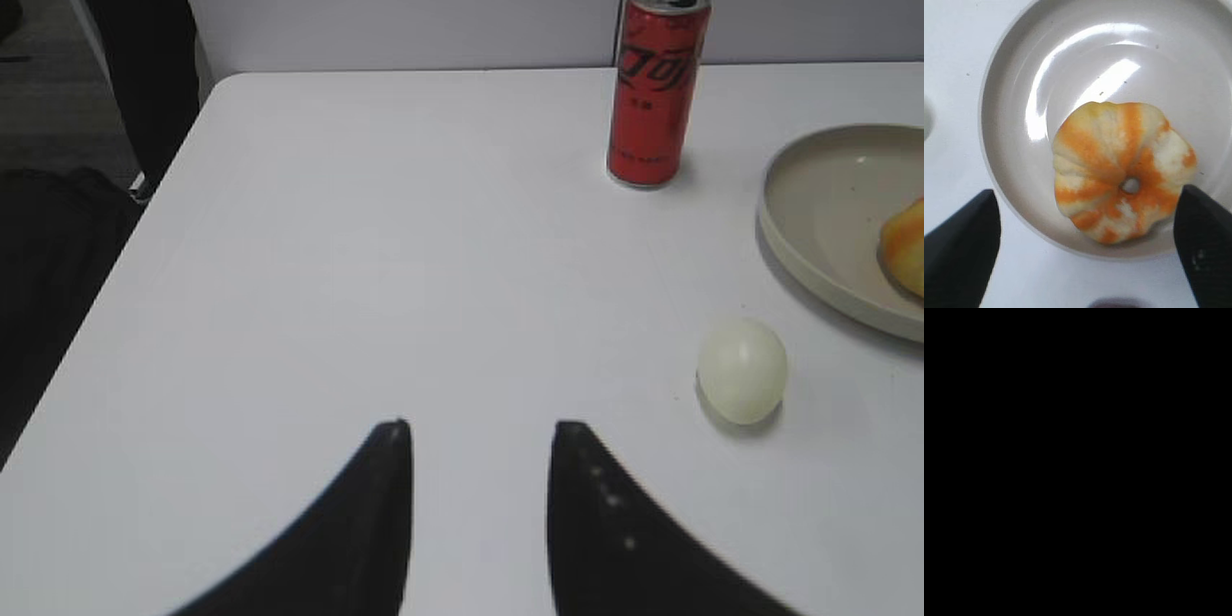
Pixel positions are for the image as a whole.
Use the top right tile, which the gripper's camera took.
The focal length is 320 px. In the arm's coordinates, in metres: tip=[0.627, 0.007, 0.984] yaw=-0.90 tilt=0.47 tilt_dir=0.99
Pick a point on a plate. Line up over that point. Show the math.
Plate: pixel (1011, 87)
Where the gripper would land: (1114, 180)
Offset right in the picture ~ -0.088 m
Offset up in the picture ~ 0.080 m
Picture right, in the arm's axes = (cos(yaw), sin(yaw)) = (cos(-0.90), sin(-0.90)) = (0.622, -0.783)
Picture up, in the arm's axes = (-sin(yaw), cos(yaw)) = (0.783, 0.622)
Move = offset right * picture right + offset up * picture up = -0.088 * (0.622, -0.783) + 0.080 * (0.783, 0.622) = (0.008, 0.119) m
Target = tip + move = (0.627, 0.007) + (0.008, 0.119) = (0.635, 0.126) m
Length of the move = sqrt(0.008**2 + 0.119**2) = 0.119 m
Lined up before the move (within 0.02 m)? 0.119 >= 0.02, so no
